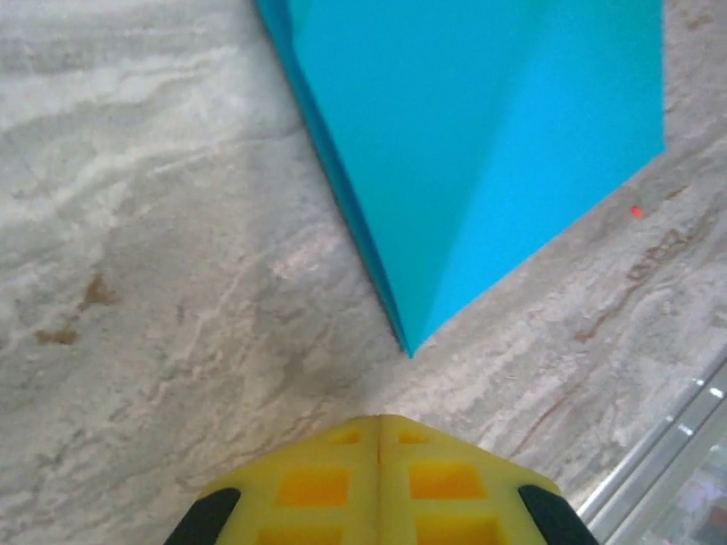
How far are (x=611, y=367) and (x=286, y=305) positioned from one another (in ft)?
0.402

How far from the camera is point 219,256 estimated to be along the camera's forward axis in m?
0.070

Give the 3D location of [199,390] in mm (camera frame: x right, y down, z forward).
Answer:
(-29, 20, 75)

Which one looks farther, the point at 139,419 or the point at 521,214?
the point at 521,214

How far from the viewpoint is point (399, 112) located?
0.255 ft

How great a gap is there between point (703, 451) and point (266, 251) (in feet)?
0.883

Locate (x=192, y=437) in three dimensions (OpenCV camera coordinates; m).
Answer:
(-0.031, 0.028, 0.077)

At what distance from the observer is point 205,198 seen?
6.6 centimetres

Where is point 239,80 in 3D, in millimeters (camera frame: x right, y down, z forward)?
(-19, -28, 63)

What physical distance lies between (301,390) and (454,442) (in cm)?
3.0

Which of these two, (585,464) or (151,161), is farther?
(585,464)

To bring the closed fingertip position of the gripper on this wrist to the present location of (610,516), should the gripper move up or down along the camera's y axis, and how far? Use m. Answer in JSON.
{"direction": "down", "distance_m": 0.070}

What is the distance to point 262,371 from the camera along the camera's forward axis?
0.080 meters

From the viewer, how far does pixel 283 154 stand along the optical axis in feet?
0.230

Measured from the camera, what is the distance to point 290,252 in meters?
0.076

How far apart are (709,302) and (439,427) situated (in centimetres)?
13.9

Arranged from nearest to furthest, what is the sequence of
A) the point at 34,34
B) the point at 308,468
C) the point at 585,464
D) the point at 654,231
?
1. the point at 34,34
2. the point at 308,468
3. the point at 654,231
4. the point at 585,464

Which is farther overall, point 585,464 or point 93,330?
point 585,464

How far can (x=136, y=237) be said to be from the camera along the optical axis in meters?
0.063

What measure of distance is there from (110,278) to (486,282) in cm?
7.6

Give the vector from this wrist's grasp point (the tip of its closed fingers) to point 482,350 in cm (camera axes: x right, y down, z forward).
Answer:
(2.7, -1.6, 1.7)

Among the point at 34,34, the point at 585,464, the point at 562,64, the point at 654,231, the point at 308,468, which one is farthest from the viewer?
the point at 585,464

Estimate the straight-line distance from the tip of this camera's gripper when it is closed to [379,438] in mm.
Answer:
16

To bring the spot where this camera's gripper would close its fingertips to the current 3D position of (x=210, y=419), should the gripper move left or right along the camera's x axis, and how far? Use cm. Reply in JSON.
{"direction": "left", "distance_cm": 2.9}

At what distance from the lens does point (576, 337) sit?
0.132 meters

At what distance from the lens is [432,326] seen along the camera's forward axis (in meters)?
0.098

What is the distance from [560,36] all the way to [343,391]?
0.087 m
